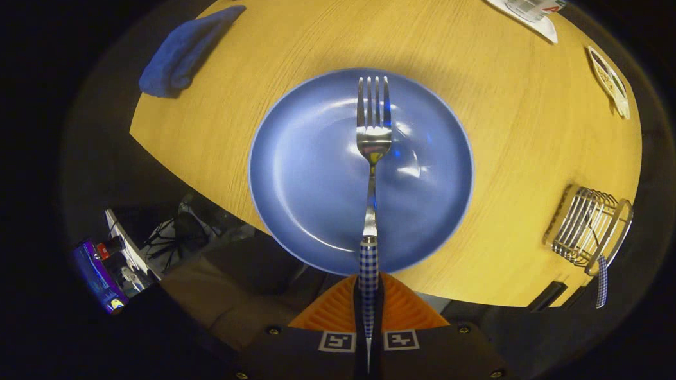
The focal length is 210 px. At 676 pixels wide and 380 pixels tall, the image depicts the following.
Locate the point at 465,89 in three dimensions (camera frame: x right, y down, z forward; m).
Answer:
(0.124, -0.120, 0.162)

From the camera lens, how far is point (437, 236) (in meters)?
0.174

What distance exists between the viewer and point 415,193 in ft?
0.618

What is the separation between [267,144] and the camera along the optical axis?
7.57 inches

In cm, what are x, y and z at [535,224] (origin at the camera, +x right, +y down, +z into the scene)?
(23.6, 4.8, 16.8)

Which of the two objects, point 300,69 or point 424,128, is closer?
point 424,128

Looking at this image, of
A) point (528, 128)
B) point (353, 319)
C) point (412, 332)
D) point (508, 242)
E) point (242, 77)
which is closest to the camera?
point (412, 332)

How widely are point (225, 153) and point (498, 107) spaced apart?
32.2 centimetres

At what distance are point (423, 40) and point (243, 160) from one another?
0.845 feet

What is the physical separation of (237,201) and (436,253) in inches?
9.67

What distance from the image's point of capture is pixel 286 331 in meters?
0.067

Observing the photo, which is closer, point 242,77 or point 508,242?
point 508,242

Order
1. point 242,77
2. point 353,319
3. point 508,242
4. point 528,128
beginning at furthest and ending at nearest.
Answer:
point 242,77, point 508,242, point 528,128, point 353,319

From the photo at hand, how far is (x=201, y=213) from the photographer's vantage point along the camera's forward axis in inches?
26.92

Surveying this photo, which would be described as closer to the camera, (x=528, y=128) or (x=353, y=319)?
(x=353, y=319)

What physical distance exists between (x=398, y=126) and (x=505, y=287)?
285 mm

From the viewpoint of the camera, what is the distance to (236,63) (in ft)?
0.702

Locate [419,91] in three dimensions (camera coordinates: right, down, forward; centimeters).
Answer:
(6.7, -9.9, 15.4)

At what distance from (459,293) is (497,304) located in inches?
3.57

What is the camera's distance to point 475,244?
0.630 feet

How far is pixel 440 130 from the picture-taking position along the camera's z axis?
0.167 metres

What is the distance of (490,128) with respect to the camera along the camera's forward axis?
16.4 cm

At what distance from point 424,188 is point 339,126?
0.343 feet
